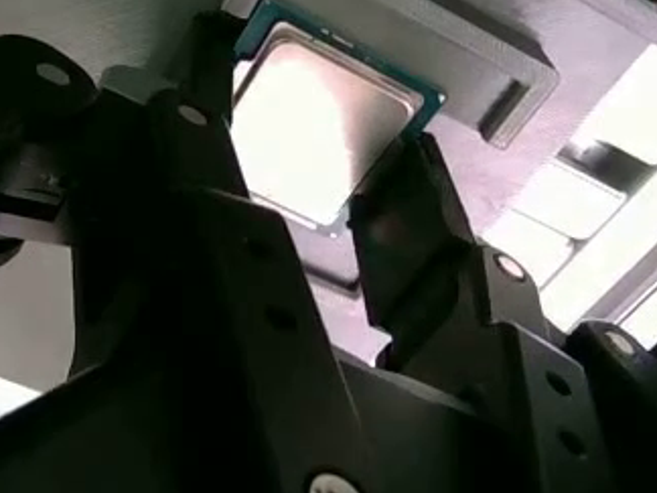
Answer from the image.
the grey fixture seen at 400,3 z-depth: 13.3 centimeters
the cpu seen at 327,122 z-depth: 13.8 centimeters
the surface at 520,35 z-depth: 14.5 centimeters
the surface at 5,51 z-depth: 10.3 centimeters
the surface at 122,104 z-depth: 11.2 centimeters
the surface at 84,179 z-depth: 10.5 centimeters
